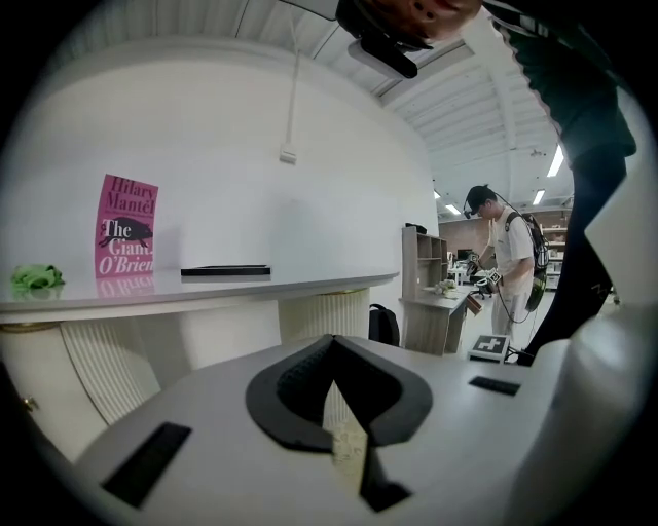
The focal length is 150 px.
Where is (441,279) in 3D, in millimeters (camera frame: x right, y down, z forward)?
(1262, 209, 1543)

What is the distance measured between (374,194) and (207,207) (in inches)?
39.94

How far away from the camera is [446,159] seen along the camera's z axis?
2.15m

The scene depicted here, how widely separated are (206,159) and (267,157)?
28.7cm

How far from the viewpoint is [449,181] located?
9.372 feet

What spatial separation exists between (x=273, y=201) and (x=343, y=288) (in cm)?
59.3

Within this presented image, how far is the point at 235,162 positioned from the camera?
57.1 cm

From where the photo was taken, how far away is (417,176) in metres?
1.49

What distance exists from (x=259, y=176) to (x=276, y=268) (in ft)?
1.44

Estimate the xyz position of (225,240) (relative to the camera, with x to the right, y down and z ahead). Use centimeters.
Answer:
(-43.0, -8.5, 56.5)

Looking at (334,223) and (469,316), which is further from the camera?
(469,316)

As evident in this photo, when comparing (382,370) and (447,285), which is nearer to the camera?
(382,370)

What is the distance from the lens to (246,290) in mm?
181

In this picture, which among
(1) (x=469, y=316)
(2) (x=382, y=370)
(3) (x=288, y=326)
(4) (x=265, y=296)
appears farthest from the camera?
(1) (x=469, y=316)

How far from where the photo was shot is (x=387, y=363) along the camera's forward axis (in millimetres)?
68

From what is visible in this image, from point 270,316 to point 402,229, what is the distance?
3.836 ft

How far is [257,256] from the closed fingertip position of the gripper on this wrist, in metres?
0.62

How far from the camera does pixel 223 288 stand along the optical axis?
171 mm

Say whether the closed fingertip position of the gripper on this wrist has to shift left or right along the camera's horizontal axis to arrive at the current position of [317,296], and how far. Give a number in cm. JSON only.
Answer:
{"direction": "left", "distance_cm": 3.8}

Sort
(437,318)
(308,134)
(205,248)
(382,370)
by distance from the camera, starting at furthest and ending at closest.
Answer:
(437,318), (308,134), (205,248), (382,370)

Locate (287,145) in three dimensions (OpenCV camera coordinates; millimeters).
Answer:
(-215, -582, 655)

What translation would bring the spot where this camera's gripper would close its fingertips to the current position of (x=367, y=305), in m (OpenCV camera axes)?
(0.097, 0.071, 0.313)

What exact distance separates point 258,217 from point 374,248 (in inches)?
29.42

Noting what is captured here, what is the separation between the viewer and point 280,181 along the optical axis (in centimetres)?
68.7

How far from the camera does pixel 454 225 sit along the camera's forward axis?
16.881ft

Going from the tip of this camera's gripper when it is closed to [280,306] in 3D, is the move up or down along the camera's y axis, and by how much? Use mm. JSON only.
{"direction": "down", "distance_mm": 74}

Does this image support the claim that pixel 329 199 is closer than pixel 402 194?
Yes
